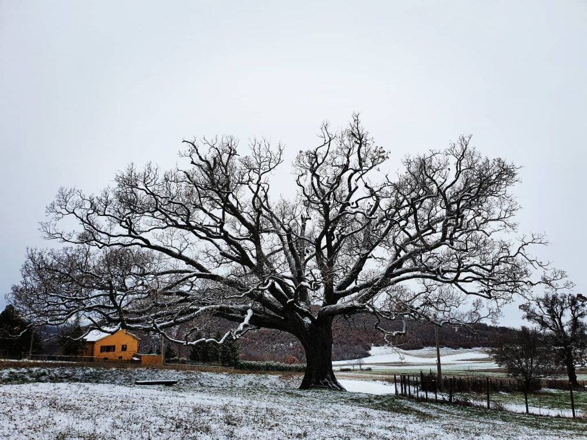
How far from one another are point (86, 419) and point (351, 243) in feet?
47.6

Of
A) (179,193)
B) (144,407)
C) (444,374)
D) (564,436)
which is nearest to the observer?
(144,407)

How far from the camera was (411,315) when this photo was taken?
61.0ft

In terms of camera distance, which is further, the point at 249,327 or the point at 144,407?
the point at 249,327

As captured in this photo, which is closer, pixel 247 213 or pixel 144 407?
pixel 144 407

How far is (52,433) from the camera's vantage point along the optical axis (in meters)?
6.95

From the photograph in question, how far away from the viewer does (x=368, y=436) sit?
9.11 m

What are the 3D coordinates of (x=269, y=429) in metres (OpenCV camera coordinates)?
(-0.51, 4.51, 8.86)

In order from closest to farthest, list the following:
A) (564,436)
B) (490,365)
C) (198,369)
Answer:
1. (564,436)
2. (198,369)
3. (490,365)

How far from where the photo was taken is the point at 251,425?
905 centimetres

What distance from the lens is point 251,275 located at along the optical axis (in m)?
19.7

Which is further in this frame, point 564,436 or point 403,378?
point 403,378

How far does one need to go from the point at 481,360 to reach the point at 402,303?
6901 cm

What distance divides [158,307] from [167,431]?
35.1 ft

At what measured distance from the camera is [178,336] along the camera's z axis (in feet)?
216

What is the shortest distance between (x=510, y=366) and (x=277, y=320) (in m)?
21.1

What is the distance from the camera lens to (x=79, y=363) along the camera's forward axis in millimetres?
21781

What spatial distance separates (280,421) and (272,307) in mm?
10519

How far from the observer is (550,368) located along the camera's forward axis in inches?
1219

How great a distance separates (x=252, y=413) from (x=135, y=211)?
466 inches

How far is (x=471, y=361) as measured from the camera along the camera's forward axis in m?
74.6

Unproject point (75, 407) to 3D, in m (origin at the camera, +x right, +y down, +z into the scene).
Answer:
(-4.72, 4.06, 8.97)

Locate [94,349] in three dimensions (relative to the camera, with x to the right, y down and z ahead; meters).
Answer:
(-22.54, 14.69, 46.75)
